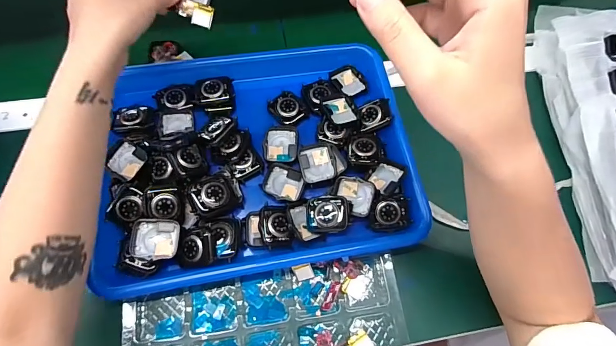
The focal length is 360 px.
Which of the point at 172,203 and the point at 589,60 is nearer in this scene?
the point at 172,203

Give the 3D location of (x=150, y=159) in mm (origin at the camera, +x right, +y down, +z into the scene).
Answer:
(-155, -13, 354)

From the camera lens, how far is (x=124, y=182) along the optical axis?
1.145ft

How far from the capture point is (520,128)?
18.9 cm

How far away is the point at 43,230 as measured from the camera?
25.1cm

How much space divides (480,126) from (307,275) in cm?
23.1

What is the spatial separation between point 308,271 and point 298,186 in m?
0.09

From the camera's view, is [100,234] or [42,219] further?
[100,234]

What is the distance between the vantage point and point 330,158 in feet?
1.25

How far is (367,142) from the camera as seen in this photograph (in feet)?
1.25

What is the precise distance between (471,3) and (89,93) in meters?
0.26

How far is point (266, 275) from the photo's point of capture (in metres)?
0.36

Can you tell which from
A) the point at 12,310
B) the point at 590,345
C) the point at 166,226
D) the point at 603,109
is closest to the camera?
the point at 12,310

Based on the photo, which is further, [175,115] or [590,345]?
[175,115]

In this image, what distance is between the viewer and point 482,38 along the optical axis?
0.17 metres

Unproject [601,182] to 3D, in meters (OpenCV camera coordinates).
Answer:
(0.298, 0.010, 0.365)

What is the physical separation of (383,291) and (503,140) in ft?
0.73

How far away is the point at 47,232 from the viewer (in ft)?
0.83

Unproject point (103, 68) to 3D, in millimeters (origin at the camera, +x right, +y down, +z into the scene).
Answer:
(-157, -81, 276)

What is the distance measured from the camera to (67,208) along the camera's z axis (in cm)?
26.2

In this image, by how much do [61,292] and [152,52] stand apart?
0.991ft

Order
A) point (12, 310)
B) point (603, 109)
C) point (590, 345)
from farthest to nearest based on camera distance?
point (603, 109)
point (590, 345)
point (12, 310)

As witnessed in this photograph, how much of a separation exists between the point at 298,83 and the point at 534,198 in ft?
0.94
